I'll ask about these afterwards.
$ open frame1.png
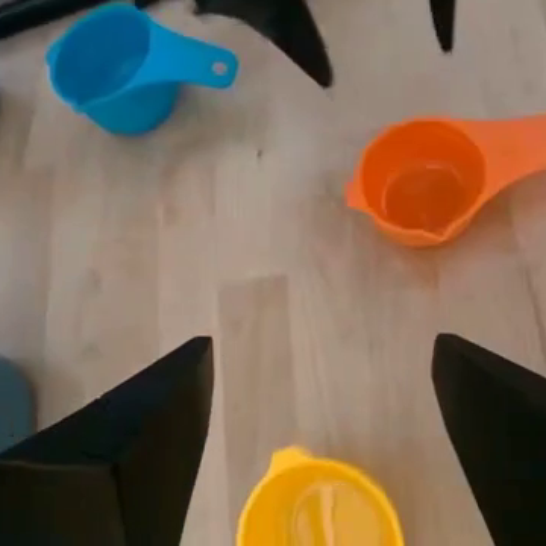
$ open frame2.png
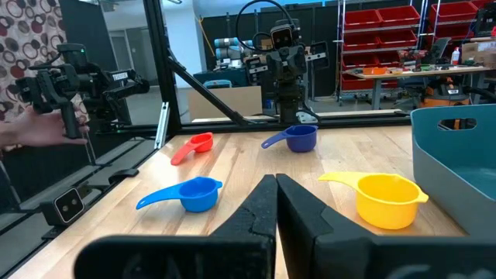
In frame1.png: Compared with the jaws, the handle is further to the right in the image.
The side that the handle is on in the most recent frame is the left.
